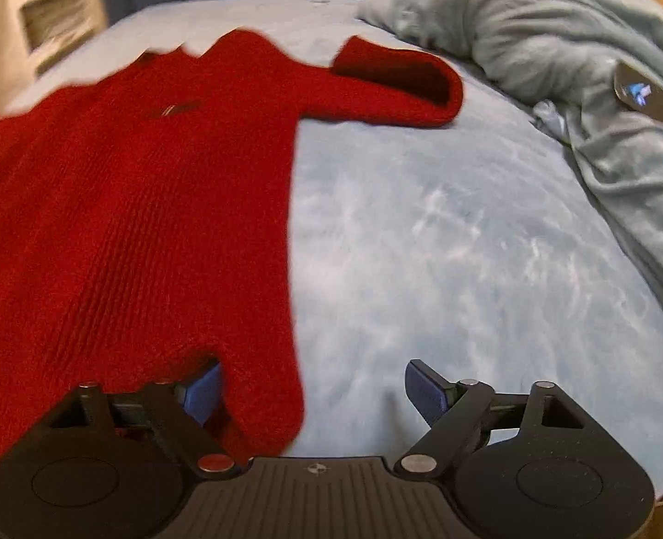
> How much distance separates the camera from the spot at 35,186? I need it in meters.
Around 0.235 m.
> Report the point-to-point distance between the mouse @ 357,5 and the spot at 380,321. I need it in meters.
The camera can't see the mouse from here.
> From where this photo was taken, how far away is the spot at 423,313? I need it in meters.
Around 0.217 m.
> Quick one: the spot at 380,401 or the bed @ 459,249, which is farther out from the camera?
The bed @ 459,249.
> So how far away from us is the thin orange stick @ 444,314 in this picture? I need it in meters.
No thin orange stick in view, so I can't say.
